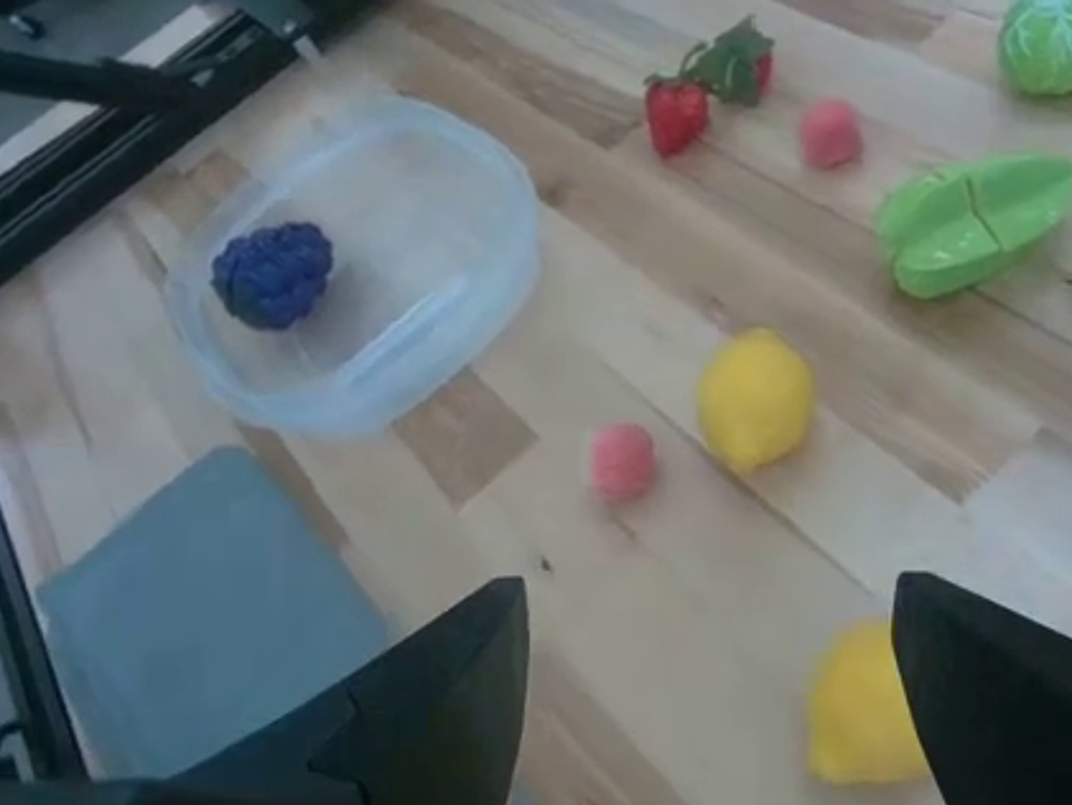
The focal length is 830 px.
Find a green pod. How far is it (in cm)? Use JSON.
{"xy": [976, 215], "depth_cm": 30.5}
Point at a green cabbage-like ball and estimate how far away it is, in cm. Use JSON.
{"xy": [1060, 42], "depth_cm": 33.5}
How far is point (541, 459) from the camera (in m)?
0.350
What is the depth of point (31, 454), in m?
0.450
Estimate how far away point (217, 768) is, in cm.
6.1
